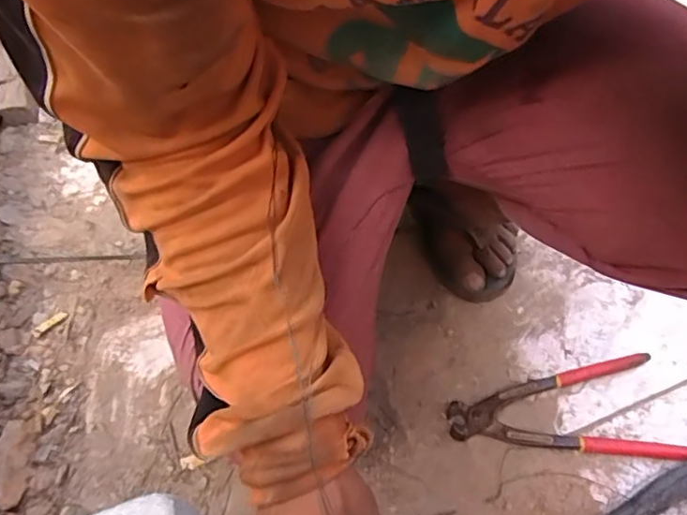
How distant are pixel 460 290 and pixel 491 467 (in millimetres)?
182

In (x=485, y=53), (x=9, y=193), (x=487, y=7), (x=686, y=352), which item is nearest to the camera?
(x=487, y=7)

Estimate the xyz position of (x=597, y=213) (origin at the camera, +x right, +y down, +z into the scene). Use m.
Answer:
(0.143, -0.025, 0.315)

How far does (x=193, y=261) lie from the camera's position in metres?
0.326

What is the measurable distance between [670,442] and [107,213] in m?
0.671

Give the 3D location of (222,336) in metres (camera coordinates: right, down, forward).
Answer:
(-0.067, 0.043, 0.330)

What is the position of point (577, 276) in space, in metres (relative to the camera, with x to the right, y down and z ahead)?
(0.267, 0.020, 0.642)

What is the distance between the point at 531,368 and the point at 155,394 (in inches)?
14.66

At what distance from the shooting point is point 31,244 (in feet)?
2.263

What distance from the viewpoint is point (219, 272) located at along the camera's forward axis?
0.325m

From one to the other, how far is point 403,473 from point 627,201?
0.327 meters

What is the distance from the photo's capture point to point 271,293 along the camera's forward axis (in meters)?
0.328

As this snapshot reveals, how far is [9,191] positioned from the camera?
0.731 m

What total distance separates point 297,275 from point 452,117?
155 millimetres

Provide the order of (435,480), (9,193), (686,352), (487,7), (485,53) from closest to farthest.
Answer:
1. (487,7)
2. (485,53)
3. (435,480)
4. (686,352)
5. (9,193)

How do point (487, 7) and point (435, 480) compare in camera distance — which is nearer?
point (487, 7)

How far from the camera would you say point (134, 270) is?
67.2cm

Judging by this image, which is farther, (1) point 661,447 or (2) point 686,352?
(2) point 686,352

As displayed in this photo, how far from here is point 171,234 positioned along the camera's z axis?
0.324 meters

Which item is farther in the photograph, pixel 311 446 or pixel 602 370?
pixel 602 370

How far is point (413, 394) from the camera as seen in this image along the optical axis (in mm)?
557

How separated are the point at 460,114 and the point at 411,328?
281mm

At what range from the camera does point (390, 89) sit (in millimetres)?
387
